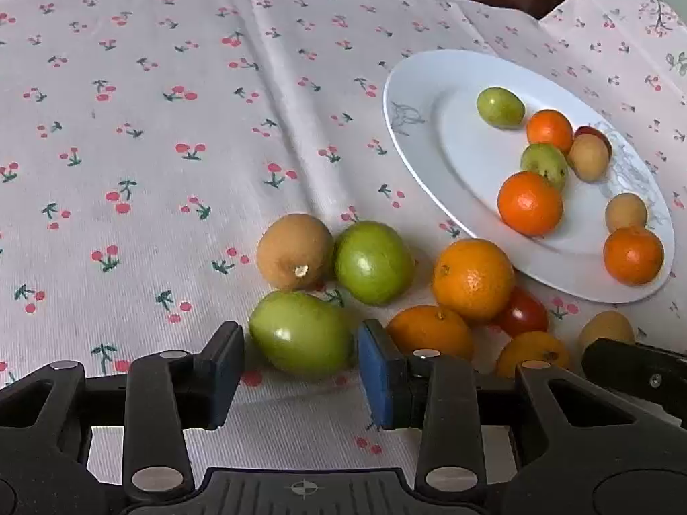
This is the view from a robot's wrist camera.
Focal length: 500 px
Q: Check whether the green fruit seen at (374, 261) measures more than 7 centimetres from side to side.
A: nope
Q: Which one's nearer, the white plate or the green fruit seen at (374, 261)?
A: The green fruit, by the look of it.
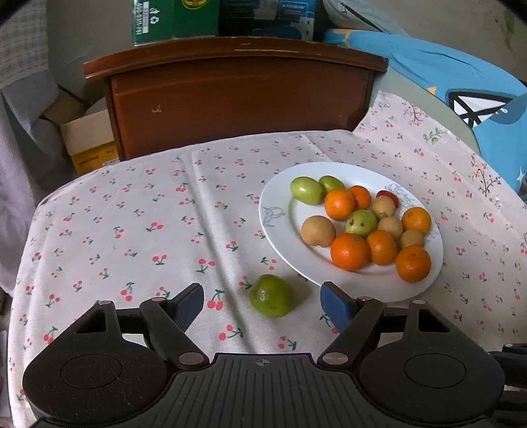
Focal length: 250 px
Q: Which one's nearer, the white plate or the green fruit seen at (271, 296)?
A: The green fruit, by the look of it.
